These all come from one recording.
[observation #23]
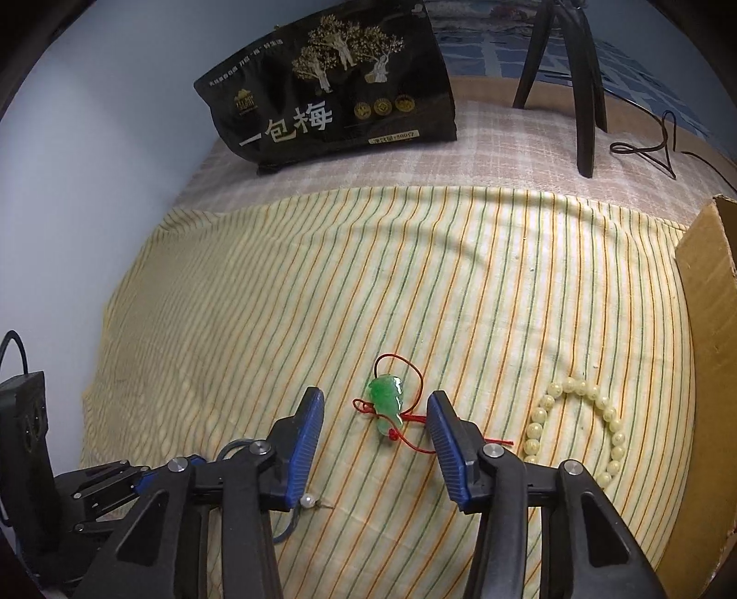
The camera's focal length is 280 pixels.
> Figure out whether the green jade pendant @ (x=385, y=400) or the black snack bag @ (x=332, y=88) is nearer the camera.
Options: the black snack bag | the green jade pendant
the green jade pendant
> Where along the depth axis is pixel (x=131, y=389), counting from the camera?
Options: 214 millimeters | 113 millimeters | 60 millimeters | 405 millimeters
214 millimeters
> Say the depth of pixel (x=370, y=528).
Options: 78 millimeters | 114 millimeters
114 millimeters
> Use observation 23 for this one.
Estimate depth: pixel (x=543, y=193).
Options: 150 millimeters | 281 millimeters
150 millimeters
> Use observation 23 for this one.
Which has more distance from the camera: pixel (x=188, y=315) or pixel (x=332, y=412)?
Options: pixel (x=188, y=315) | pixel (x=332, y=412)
pixel (x=188, y=315)
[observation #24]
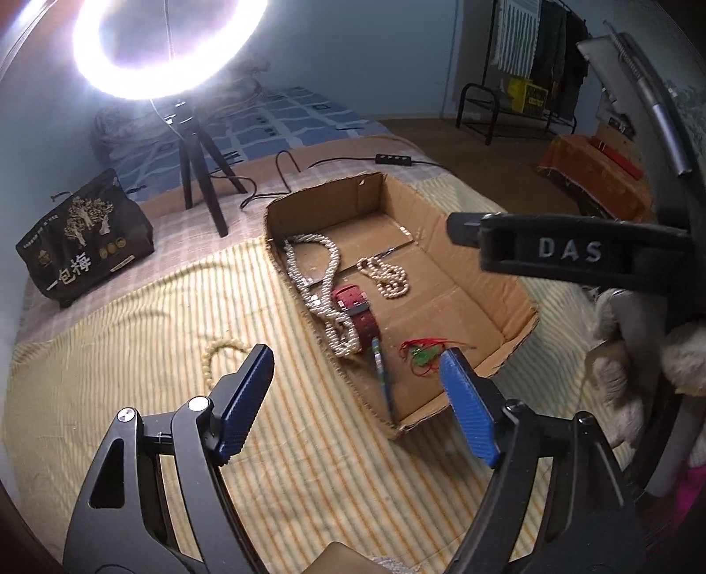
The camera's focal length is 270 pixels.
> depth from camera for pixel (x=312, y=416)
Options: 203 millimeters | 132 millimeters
203 millimeters
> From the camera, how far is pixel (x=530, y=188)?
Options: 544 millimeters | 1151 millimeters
1151 millimeters
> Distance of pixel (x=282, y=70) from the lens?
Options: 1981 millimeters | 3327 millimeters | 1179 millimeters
1179 millimeters
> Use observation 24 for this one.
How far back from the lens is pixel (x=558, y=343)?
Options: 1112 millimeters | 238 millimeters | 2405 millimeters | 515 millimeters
238 millimeters
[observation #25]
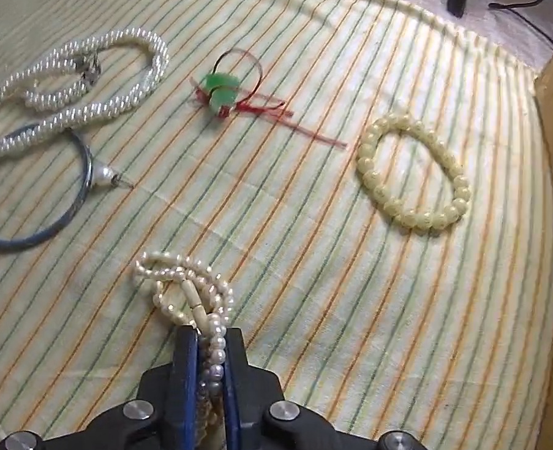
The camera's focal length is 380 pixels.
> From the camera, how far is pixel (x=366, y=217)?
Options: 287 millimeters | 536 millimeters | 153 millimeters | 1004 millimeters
153 millimeters
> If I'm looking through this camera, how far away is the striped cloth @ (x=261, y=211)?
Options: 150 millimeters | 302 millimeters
150 millimeters
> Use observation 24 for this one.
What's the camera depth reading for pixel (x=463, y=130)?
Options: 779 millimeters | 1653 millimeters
1653 millimeters
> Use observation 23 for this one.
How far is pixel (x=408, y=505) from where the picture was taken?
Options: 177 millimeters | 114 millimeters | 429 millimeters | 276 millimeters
114 millimeters
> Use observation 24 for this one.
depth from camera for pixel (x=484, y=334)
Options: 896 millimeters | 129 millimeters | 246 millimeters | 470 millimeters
246 millimeters
